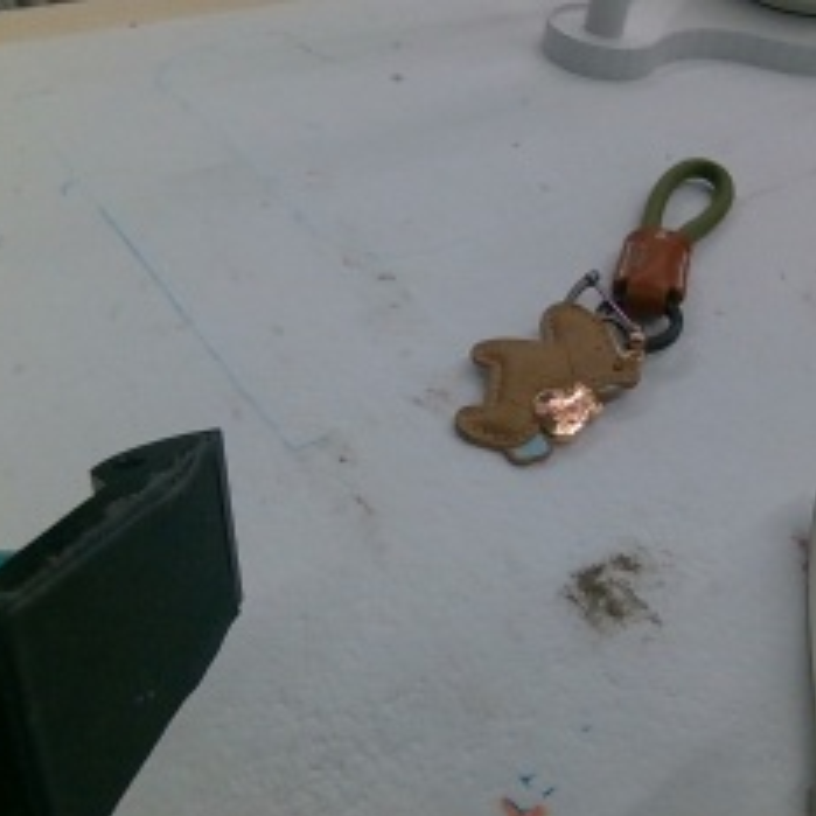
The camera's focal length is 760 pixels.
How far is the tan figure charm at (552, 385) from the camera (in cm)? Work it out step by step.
Real size ≈ 3.2 cm
Edge pixels: (518, 340), (584, 426)
Apparent size = √((584 - 518)² + (426 - 340)²) = 108 px
Depth = focal length · real size / apparent size = 760 · 3.2 / 108 = 22.5 cm
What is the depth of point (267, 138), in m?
0.292
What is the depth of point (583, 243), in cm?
27.3
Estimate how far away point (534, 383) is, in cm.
21.3
